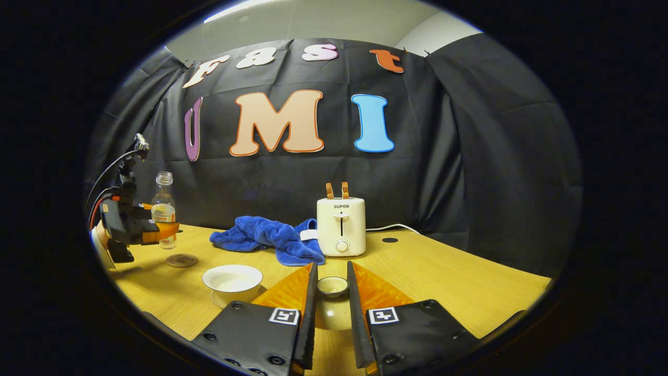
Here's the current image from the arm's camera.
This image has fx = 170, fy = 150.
Q1. Is it the case that the small white teacup lid at pixel column 333, row 300 is closer to the camera than the point at column 312, row 136?
A1. yep

Q2. In three-dimensional space, how far apart are the small white teacup lid at pixel column 333, row 300 and the point at column 321, row 253 (millimetres)?
A2. 314 mm

Q3. Is the point at column 321, row 253 further away from the camera than the point at column 254, row 163?
A3. nope

Q4. What's the depth to the point at column 437, row 197 (millimetres)?
A4. 617 mm

Q5. What depth does the camera see the point at column 393, row 200 at (millimetres)?
A5. 655 mm

Q6. Could you check if the point at column 429, row 162 is closer to the camera than 1000 mm?
A6. yep

